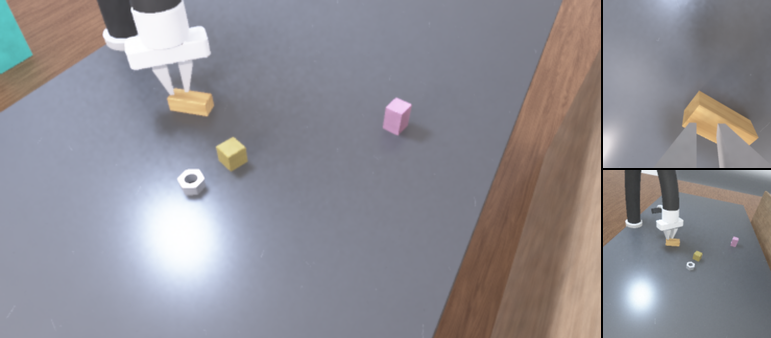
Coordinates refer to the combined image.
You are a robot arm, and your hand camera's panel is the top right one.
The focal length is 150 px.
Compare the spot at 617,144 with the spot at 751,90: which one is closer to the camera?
The spot at 751,90
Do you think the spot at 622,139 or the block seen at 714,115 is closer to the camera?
The block seen at 714,115
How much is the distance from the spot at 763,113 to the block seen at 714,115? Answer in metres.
About 0.065 m
